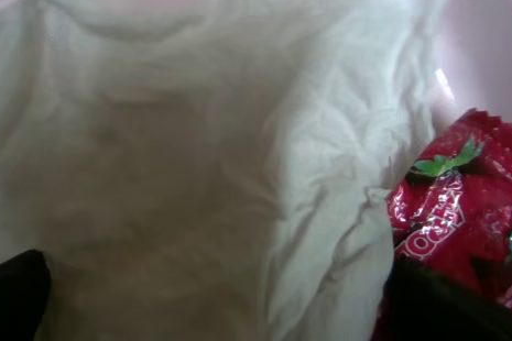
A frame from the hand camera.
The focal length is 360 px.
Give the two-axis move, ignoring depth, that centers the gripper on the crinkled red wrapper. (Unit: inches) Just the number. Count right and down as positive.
(2.3, -0.8)
